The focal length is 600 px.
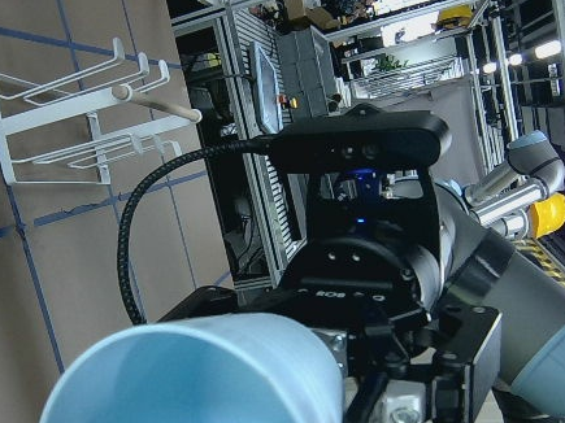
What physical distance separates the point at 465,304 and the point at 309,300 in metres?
0.157

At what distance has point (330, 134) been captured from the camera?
0.292m

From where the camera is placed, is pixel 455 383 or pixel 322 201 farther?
pixel 322 201

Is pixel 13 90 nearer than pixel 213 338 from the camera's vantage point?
No

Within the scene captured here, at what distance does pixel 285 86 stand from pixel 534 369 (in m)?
1.968

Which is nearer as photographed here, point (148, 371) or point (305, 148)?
point (148, 371)

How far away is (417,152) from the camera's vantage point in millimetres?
285

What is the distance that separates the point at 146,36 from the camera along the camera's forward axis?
1.182 meters

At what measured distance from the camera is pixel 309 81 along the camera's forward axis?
2254mm

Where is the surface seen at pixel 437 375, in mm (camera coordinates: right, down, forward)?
(54, 57, 210)

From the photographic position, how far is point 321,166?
0.978ft

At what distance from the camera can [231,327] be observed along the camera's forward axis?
0.512 feet

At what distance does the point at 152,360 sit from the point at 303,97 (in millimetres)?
2132

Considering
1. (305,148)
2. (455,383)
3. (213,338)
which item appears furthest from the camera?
(305,148)

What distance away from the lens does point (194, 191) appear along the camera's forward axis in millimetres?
1267

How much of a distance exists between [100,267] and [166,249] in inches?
9.31

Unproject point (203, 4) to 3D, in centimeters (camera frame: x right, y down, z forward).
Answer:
(-23.6, -61.3, 180.6)

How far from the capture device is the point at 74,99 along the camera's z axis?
665 millimetres

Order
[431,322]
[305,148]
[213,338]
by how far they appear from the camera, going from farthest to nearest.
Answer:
[305,148] → [431,322] → [213,338]

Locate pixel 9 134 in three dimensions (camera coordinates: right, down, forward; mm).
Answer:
(-316, -90, 686)

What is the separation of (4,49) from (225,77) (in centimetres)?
113.6

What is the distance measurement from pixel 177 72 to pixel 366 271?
1098 mm

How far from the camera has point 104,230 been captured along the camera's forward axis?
88.3cm
